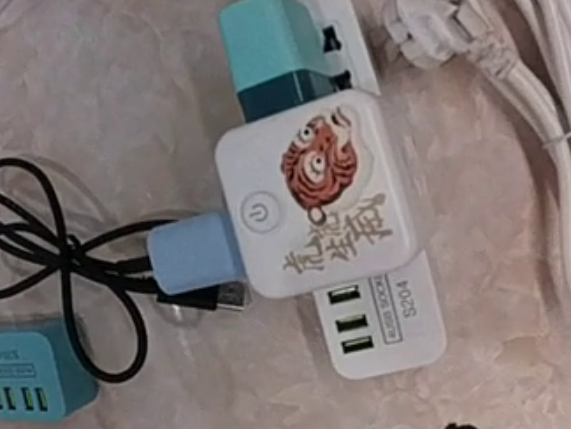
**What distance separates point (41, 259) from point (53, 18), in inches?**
5.2 inches

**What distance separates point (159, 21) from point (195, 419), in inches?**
7.9 inches

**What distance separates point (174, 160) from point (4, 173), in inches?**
4.2 inches

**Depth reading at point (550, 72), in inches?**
9.2 inches

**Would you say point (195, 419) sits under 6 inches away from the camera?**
no

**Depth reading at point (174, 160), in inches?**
11.6 inches

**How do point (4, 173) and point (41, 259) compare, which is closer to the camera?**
point (41, 259)

